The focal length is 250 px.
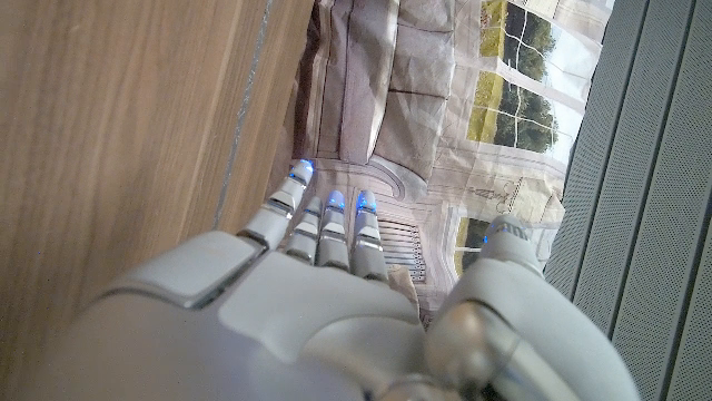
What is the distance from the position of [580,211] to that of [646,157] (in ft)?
1.08

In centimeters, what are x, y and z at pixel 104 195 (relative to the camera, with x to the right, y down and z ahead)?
(-17.0, -0.9, 16.5)

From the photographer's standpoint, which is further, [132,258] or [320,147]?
[320,147]

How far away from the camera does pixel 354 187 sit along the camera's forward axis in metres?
0.57

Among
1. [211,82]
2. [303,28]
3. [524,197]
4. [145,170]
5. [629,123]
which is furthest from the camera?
[629,123]

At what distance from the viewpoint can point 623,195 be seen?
1.21 meters

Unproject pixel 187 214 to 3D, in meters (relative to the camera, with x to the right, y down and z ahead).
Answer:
(-0.191, 0.005, 0.275)

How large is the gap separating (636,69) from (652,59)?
55 mm

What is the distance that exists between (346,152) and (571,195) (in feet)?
4.63

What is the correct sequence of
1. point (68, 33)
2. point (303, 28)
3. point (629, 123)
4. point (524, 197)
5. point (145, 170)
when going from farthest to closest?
point (629, 123) → point (524, 197) → point (303, 28) → point (145, 170) → point (68, 33)

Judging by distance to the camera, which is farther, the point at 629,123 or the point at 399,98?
the point at 629,123

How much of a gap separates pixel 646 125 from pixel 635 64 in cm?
33.0

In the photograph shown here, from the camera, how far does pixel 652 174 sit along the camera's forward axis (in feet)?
3.69

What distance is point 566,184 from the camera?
1361mm

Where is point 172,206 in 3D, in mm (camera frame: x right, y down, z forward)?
(-183, -3, 244)

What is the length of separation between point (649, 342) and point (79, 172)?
167.5 cm

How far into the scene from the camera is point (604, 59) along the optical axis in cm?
133.9

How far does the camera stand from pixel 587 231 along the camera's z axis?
1314 mm

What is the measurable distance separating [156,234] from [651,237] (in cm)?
168.7

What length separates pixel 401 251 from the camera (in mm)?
599

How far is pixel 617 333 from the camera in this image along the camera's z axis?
1103 millimetres

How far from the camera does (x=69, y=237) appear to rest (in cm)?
15.0

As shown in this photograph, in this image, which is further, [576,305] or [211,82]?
[576,305]
